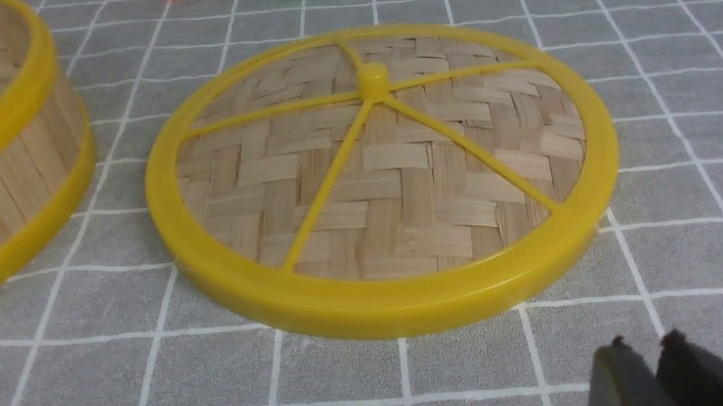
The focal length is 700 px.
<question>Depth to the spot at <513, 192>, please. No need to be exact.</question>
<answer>0.29 m</answer>
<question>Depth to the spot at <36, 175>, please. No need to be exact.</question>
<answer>0.32 m</answer>
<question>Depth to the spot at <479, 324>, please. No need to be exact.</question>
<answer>0.27 m</answer>
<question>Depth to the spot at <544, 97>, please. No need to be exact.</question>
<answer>0.34 m</answer>
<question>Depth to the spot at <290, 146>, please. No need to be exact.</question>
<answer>0.32 m</answer>
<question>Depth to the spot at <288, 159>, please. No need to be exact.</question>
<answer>0.32 m</answer>
